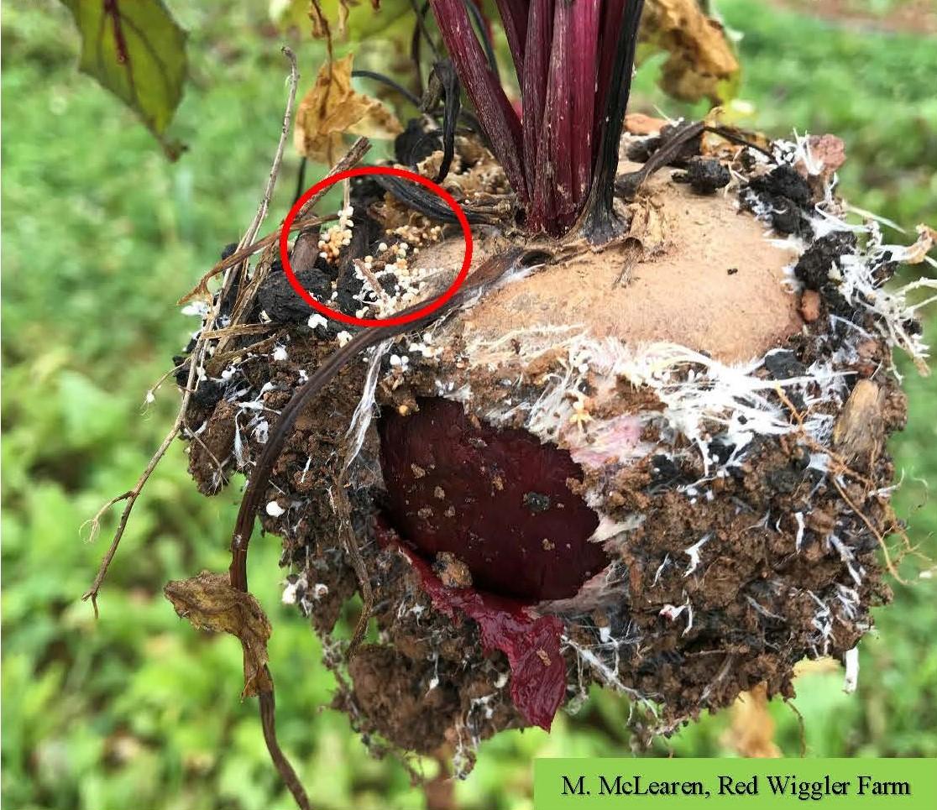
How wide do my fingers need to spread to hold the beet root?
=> 4.4in
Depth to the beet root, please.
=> 8.1in
